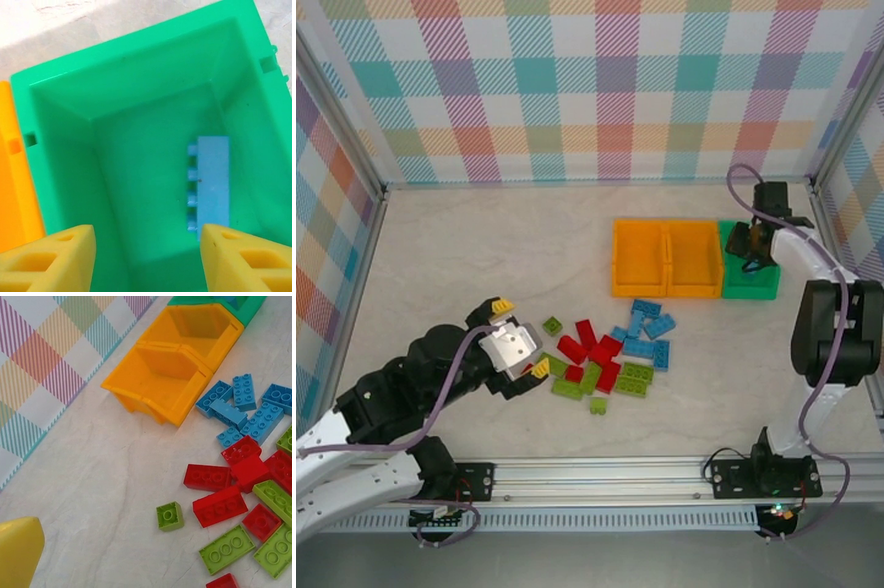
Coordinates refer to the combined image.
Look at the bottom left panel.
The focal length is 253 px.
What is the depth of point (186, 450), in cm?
42.2
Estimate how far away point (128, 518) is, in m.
0.400
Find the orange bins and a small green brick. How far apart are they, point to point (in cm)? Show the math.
Orange bins: pixel (157, 382), depth ~ 54.1 cm
Small green brick: pixel (170, 516), depth ~ 36.3 cm
Gap across the image ~ 22.9 cm
Depth gap = 54.1 - 36.3 = 17.8 cm
Distance = sqrt(gap across the image**2 + depth gap**2) = sqrt(22.9**2 + 17.8**2) = 29.0 cm
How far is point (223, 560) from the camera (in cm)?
30.0
